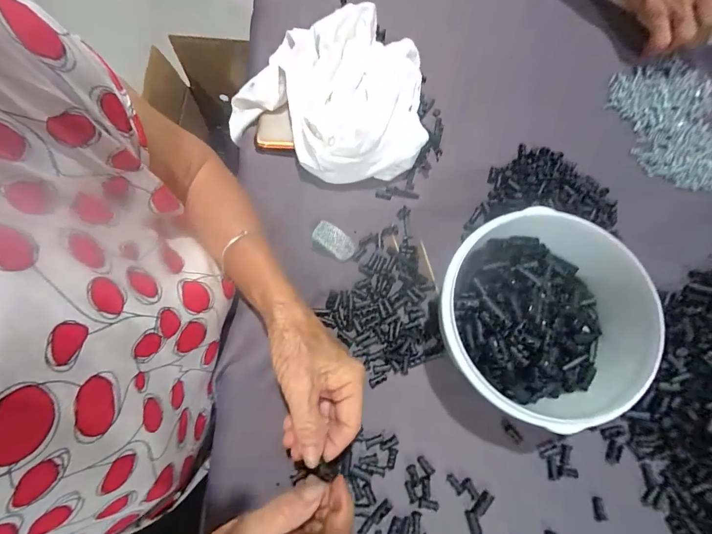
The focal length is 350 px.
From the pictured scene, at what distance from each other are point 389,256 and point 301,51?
0.251m

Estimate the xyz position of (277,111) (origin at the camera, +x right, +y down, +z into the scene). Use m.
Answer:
(-0.086, -0.171, 0.381)

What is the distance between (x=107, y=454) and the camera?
203 millimetres

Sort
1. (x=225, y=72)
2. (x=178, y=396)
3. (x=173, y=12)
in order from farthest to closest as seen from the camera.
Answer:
(x=173, y=12) > (x=225, y=72) > (x=178, y=396)

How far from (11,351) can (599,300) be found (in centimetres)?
41.0

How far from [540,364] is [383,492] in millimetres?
171

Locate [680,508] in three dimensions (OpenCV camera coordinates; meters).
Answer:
(0.270, 0.201, 0.289)

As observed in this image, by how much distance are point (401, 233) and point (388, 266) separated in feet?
0.129

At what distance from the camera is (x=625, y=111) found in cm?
38.4

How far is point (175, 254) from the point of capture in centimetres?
27.5

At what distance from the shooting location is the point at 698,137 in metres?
0.374

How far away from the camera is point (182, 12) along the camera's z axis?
1011 millimetres

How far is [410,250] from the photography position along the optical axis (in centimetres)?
35.2

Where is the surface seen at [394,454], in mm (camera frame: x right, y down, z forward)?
(34, 166, 309)

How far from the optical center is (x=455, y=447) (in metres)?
0.310

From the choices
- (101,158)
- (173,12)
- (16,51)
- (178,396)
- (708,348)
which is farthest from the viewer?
(173,12)

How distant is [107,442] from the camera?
0.664 ft

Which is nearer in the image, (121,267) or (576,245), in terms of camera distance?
(121,267)

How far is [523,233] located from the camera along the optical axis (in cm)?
31.6

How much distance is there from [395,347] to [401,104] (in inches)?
9.38

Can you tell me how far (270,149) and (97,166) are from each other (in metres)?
0.195

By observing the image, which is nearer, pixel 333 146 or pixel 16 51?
pixel 16 51

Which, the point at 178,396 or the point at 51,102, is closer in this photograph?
the point at 51,102
